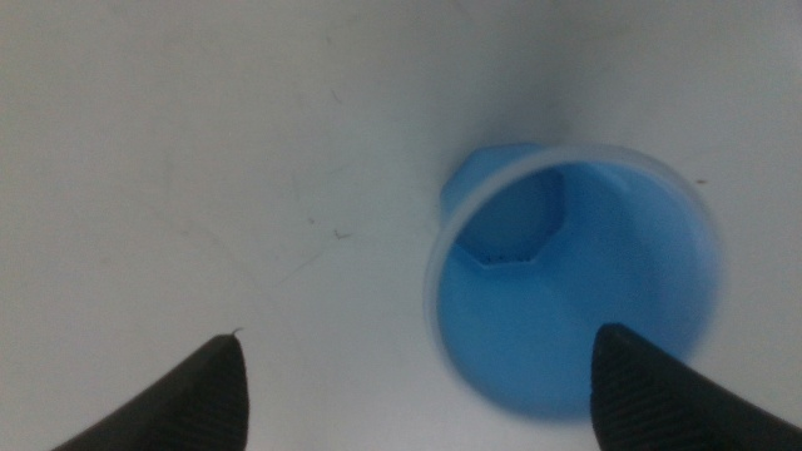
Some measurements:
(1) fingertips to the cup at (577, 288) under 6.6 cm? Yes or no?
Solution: No
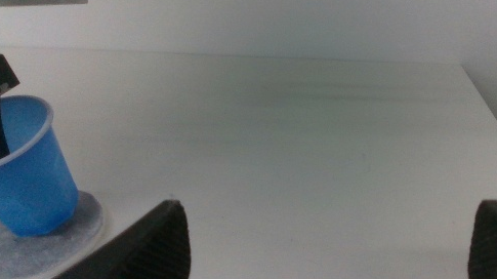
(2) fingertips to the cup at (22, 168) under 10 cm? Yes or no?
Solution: No
